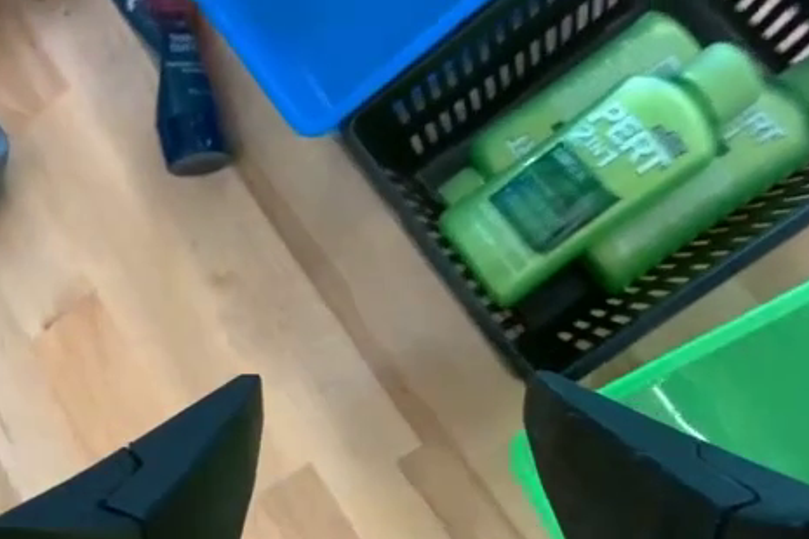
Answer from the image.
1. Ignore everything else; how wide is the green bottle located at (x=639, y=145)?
3.4 cm
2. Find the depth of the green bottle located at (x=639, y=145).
16.4 cm
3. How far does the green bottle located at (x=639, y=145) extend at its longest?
9.9 cm
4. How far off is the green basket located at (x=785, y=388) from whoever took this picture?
19.7 cm
